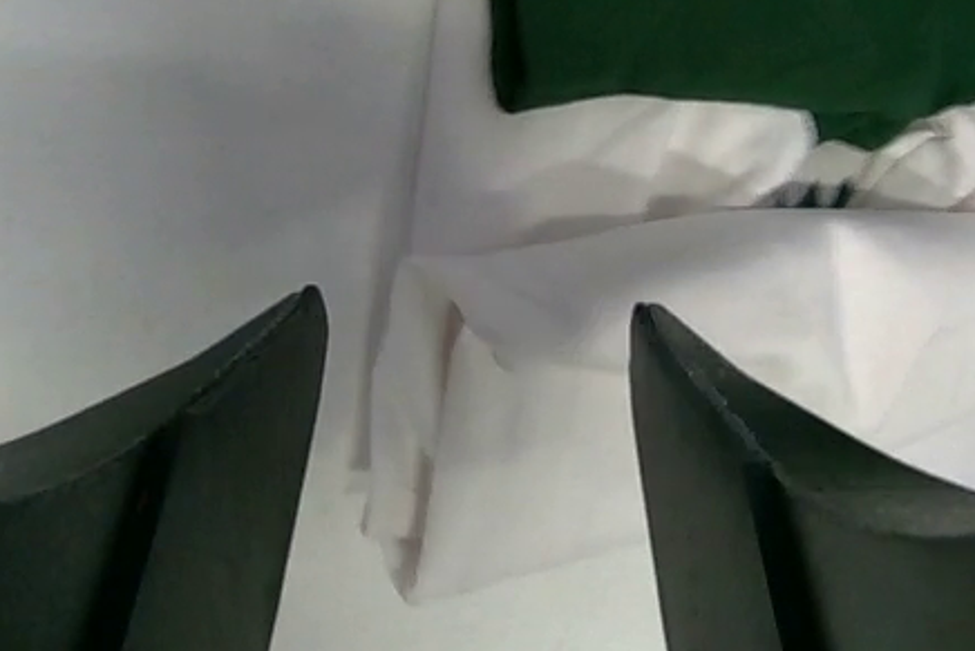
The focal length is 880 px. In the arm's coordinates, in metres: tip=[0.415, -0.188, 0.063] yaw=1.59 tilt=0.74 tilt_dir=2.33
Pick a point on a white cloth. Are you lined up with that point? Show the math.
White cloth: at (502, 455)
Going straight down, the gripper lands at: (349, 212)
Offset right in the image: about 0.022 m
Offset up in the image: about -0.057 m
Image right, in the arm's axes = (cos(yaw), sin(yaw)) = (cos(1.59), sin(1.59)) = (-0.019, 1.000)
Image up, in the arm's axes = (-sin(yaw), cos(yaw)) = (-1.000, -0.019)
Move = offset right * image right + offset up * image up = 0.022 * (-0.019, 1.000) + (-0.057) * (-1.000, -0.019) = (0.057, 0.023) m
Target = tip + move = (0.415, -0.188) + (0.057, 0.023) = (0.472, -0.165) m
Length of the move = sqrt(0.057^2 + 0.023^2) = 0.061 m
Lined up (within 0.02 m)? 0.061 >= 0.02, so no
